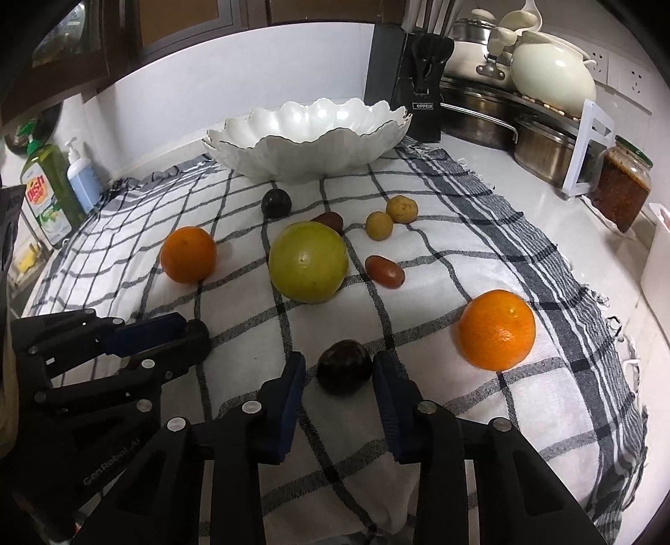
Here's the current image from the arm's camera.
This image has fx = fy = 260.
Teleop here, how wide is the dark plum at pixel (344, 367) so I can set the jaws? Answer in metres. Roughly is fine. 0.03
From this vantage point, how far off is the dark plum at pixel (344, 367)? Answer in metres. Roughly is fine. 0.11
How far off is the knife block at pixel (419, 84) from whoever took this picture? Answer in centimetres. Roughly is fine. 30
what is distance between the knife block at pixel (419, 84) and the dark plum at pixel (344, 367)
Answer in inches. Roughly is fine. 16
